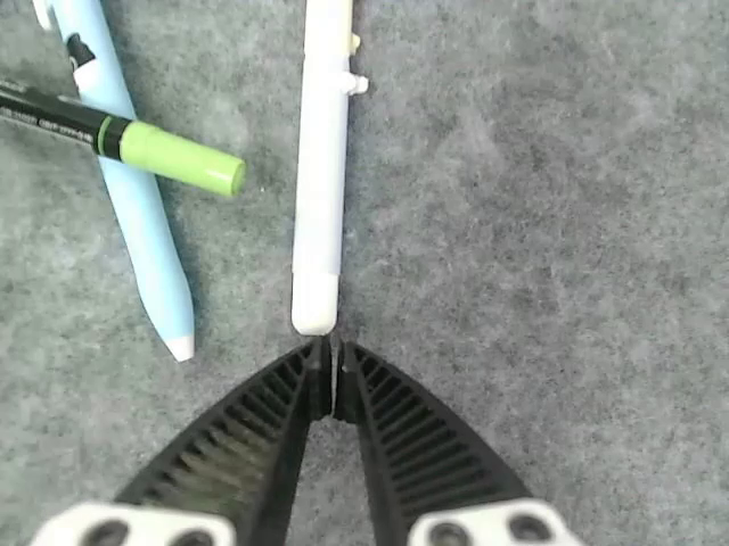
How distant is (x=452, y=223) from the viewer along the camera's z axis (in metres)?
0.14

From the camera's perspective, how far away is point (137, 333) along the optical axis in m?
0.13

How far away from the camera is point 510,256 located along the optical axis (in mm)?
142

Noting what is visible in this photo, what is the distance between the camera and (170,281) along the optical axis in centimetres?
12.2

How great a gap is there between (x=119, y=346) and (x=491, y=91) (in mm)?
119

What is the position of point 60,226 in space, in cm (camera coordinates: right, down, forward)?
(-7.7, -1.1, 12.6)

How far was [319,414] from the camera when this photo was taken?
0.12 meters

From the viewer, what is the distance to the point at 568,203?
14.6 cm

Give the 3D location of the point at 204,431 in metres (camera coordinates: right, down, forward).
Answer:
(-0.031, 0.029, 0.094)

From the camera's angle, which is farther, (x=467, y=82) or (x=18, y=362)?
(x=467, y=82)

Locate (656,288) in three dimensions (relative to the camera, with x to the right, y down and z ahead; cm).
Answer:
(8.1, 0.4, 14.9)

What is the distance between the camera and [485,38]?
14.6cm

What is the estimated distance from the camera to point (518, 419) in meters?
0.14

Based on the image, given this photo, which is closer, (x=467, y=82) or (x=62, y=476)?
(x=62, y=476)

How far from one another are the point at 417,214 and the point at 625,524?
10.4 cm

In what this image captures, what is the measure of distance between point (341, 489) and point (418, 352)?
40 millimetres

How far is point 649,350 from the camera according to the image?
0.483 feet

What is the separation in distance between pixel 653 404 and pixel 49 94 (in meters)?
0.17

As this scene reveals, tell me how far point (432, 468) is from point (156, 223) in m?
0.09

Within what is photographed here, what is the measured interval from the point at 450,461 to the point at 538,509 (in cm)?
1.7
